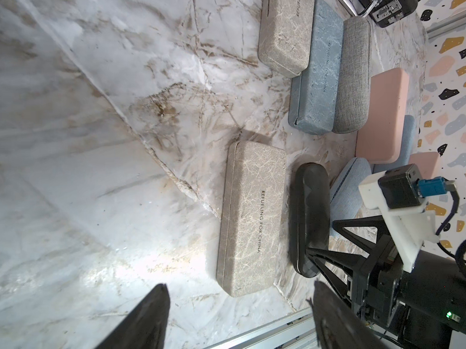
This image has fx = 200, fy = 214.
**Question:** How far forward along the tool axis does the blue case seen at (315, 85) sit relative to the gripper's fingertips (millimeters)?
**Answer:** Around 227 millimeters

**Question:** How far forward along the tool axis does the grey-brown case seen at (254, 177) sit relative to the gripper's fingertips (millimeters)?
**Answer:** Around 129 millimeters

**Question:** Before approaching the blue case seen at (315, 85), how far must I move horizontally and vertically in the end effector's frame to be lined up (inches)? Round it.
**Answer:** 4 inches to the right / 3 inches up

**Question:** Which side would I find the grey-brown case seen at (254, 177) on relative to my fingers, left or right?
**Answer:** Right

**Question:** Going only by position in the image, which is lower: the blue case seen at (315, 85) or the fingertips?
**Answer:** The fingertips

